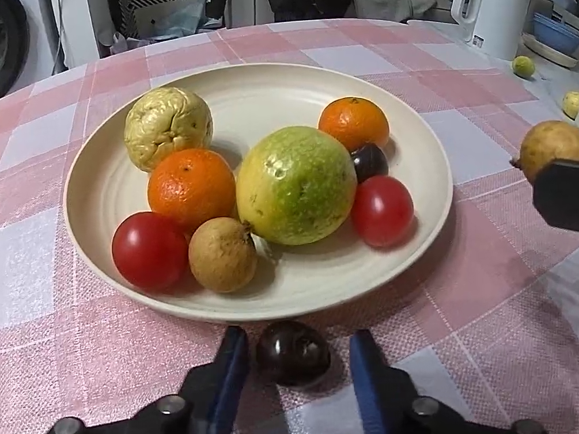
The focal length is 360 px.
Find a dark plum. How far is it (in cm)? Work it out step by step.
Pixel: (294, 352)
Opposite edges: (260, 336), (324, 374)
Size in the image = sqrt((324 - 260)^2 + (374 - 336)^2) = 74 px
True size ≈ 2.9 cm
Depth = focal length * true size / size in the image = 360 * 2.9 / 74 = 14.1 cm
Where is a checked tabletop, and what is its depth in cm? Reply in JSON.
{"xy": [20, 289], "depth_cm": 16.7}
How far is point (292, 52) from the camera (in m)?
0.38
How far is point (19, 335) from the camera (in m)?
0.15
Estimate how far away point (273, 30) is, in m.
0.44
